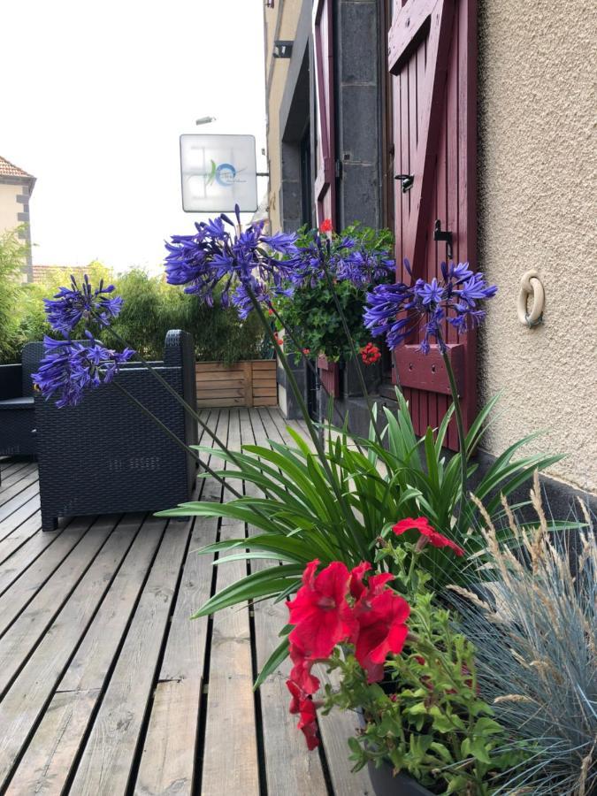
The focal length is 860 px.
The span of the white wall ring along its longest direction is 0.14 meters.
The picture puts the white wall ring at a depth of 2.13 meters.
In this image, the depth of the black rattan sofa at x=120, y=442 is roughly 3.24 meters.
